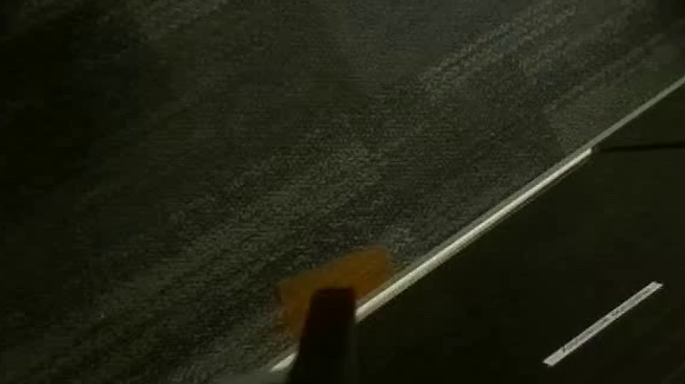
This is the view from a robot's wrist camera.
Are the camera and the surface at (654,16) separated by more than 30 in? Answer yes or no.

yes

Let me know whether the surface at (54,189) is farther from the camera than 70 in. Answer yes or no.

no

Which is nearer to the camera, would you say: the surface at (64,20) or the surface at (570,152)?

The surface at (64,20) is the nearer one.

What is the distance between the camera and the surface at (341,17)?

38.1 in or so.

